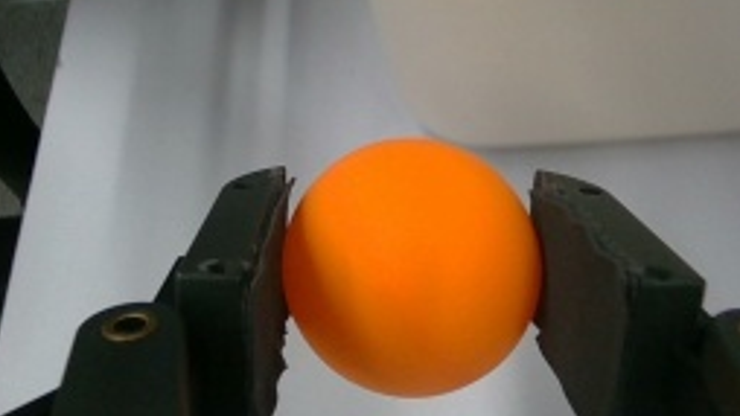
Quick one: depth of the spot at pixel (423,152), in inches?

Somewhere near 3.4 in.

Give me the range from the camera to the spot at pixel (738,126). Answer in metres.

Looks like 0.198 m.

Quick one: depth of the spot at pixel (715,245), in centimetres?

20.3 cm or so.

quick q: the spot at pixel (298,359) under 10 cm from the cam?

nope

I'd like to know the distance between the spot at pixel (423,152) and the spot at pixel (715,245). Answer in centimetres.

Somewhere around 15.6 cm.

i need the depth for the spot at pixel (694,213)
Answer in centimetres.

About 20.8 cm.

